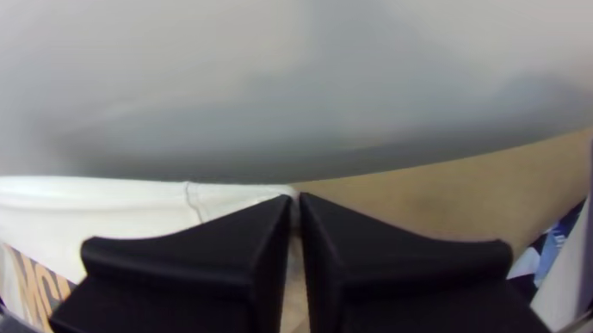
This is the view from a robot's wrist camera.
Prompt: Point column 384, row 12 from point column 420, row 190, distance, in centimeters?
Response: Close to 15.8 centimeters.

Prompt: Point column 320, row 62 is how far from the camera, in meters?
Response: About 0.234 meters.

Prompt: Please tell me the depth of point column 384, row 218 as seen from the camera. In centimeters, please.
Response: Maybe 24.8 centimeters.

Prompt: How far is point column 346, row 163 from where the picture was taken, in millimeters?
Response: Maybe 340 millimeters.

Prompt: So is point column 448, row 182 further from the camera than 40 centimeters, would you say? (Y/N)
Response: N

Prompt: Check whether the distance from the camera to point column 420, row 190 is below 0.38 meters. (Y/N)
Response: Y

